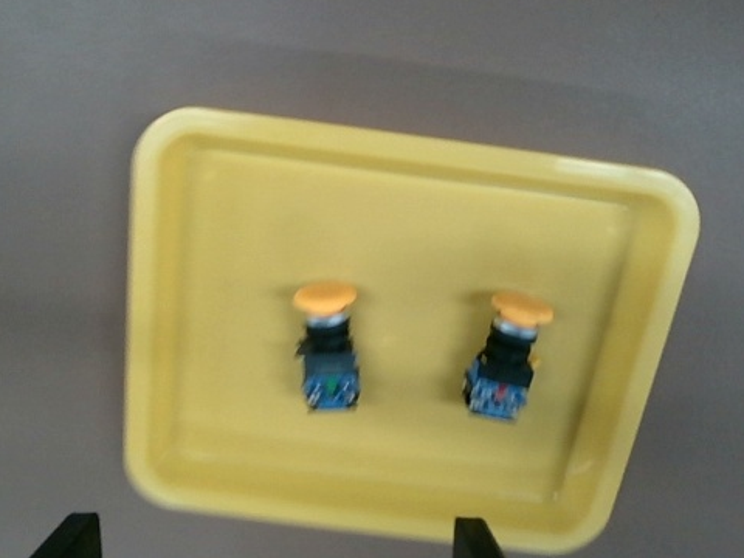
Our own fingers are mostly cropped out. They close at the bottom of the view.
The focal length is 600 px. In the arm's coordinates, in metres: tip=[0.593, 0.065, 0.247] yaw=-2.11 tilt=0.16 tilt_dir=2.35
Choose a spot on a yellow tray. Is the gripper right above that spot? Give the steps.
Yellow tray: at (254, 206)
Spot straight below the gripper: (315, 320)
Error right in the image ~ -0.039 m
Error up in the image ~ 0.067 m
Image right, in the arm's axes = (cos(yaw), sin(yaw)) = (cos(-2.11), sin(-2.11)) = (-0.513, -0.858)
Image up, in the arm's axes = (-sin(yaw), cos(yaw)) = (0.858, -0.513)
Move = error right * image right + error up * image up = -0.039 * (-0.513, -0.858) + 0.067 * (0.858, -0.513) = (0.077, -0.001) m
Goal = tip + move = (0.593, 0.065) + (0.077, -0.001) = (0.670, 0.064) m
Length of the move = sqrt(0.077**2 + (-0.001)**2) = 0.077 m
Lined up (within 0.02 m)? 0.077 >= 0.02, so no
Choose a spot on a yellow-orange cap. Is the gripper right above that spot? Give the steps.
Yellow-orange cap: at (321, 299)
Spot straight below the gripper: (315, 320)
Error right in the image ~ 0.004 m
Error up in the image ~ 0.013 m
Image right, in the arm's axes = (cos(yaw), sin(yaw)) = (cos(-2.11), sin(-2.11)) = (-0.513, -0.858)
Image up, in the arm's axes = (-sin(yaw), cos(yaw)) = (0.858, -0.513)
Move = error right * image right + error up * image up = 0.004 * (-0.513, -0.858) + 0.013 * (0.858, -0.513) = (0.009, -0.010) m
Goal = tip + move = (0.593, 0.065) + (0.009, -0.010) = (0.602, 0.055) m
Length of the move = sqrt(0.009**2 + (-0.010)**2) = 0.013 m
Lined up (within 0.02 m)? 0.013 < 0.02, so yes
